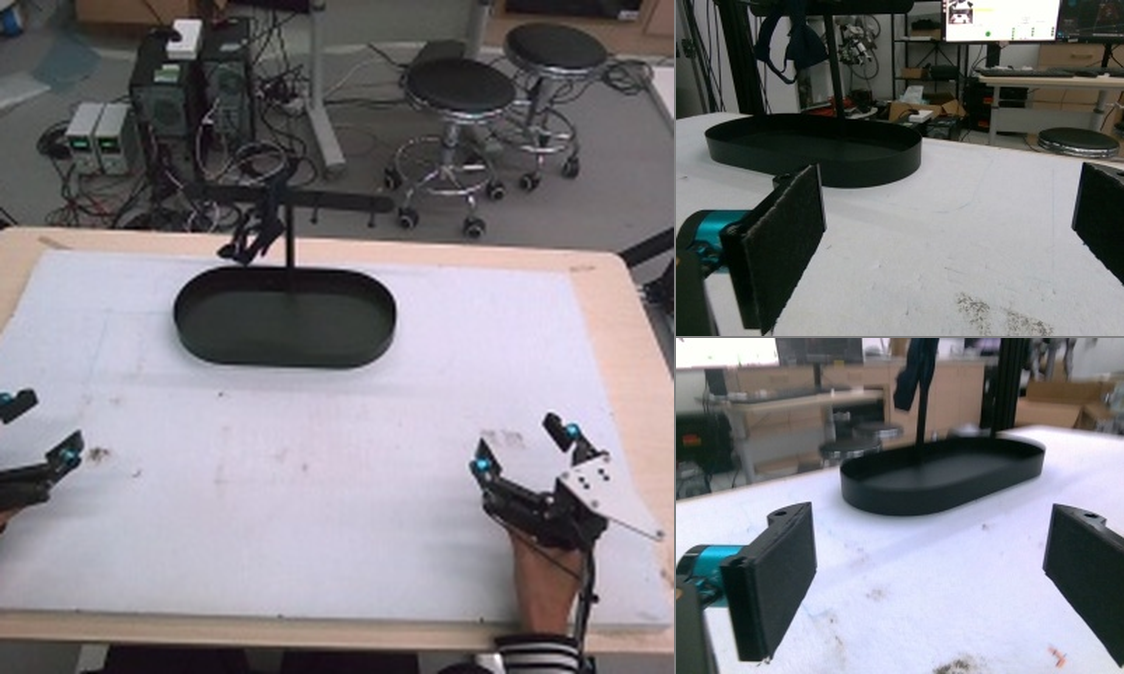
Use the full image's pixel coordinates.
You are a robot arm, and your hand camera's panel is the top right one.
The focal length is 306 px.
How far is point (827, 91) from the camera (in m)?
2.895
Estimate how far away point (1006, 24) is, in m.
1.599
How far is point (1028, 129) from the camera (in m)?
1.839
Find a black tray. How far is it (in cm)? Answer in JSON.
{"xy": [830, 164], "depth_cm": 29.8}
